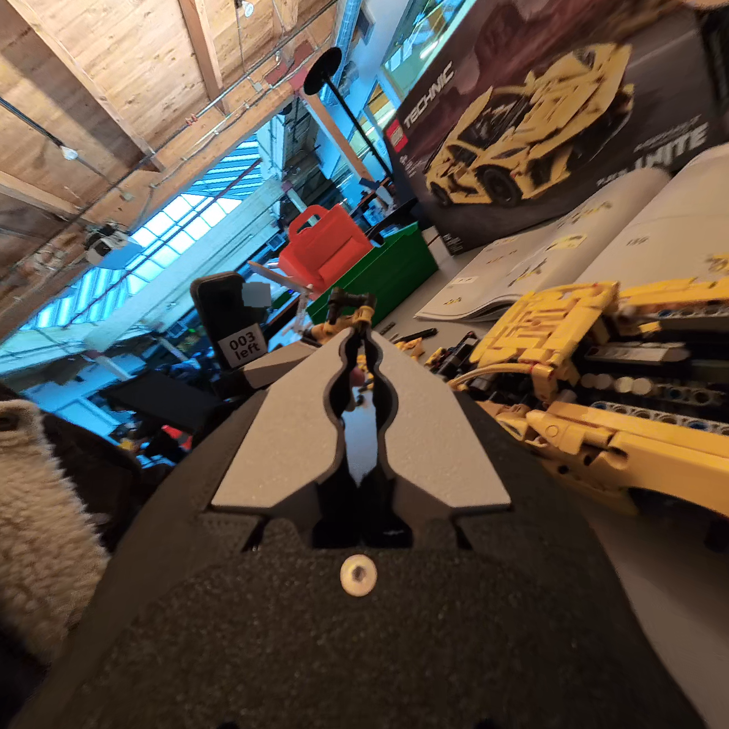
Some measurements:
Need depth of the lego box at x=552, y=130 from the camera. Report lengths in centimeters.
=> 36.6
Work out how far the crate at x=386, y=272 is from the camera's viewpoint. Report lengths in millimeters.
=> 603
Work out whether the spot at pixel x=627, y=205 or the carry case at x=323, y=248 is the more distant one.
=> carry case at x=323, y=248
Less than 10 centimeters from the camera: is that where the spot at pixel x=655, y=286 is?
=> Nope.
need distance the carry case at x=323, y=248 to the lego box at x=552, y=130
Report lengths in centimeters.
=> 84.1
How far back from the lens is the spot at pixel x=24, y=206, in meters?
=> 3.466
